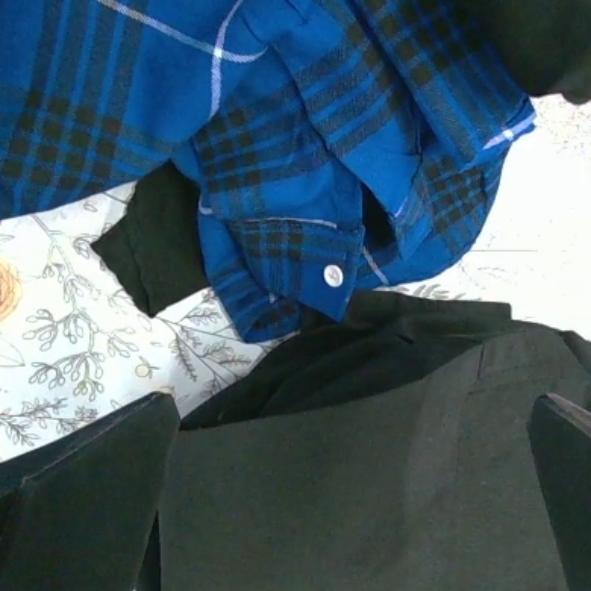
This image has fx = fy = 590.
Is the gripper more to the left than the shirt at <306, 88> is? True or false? False
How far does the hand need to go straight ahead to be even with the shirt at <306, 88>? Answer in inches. 5.6
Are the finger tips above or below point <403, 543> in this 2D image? Above
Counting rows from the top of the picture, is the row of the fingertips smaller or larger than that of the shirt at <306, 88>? Larger
